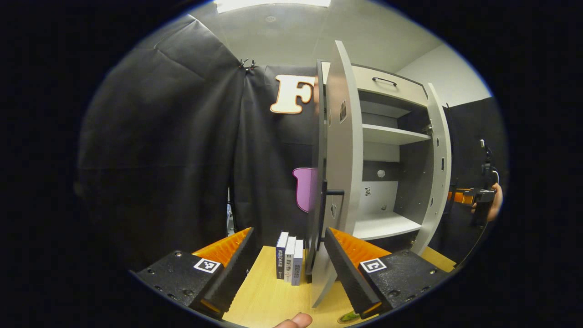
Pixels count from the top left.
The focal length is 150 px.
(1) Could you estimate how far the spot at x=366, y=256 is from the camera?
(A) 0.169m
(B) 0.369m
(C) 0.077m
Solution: (C)
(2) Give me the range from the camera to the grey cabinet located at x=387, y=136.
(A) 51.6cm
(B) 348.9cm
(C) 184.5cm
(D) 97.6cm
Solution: (A)
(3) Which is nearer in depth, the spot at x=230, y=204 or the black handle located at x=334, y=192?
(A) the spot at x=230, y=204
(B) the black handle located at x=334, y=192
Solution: (B)
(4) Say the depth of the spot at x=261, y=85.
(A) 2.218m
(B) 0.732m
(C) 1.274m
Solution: (B)
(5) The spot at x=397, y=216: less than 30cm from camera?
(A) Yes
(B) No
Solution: (B)
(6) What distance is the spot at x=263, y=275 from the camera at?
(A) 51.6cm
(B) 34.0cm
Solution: (A)
